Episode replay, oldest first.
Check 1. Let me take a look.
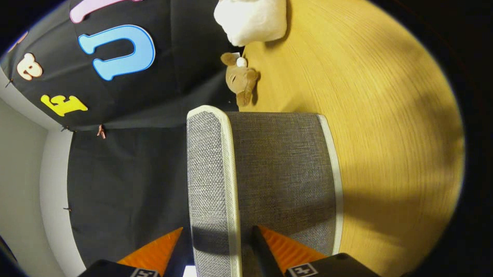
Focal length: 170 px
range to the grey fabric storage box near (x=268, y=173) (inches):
6.5
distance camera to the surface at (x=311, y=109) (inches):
10.5
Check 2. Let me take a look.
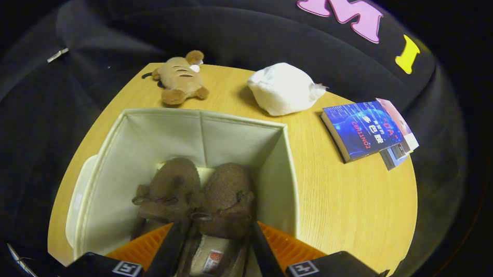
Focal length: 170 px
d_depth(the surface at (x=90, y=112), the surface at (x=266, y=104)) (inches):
5.6
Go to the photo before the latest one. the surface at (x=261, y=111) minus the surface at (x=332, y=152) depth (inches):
11.0
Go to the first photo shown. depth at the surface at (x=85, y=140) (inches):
35.7
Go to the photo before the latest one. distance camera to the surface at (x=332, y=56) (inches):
7.5
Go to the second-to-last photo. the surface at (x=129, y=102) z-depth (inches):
32.1
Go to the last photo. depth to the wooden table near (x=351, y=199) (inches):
12.8
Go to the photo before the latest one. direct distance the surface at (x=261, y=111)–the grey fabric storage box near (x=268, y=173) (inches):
13.8
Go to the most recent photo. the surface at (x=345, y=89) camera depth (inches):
24.7
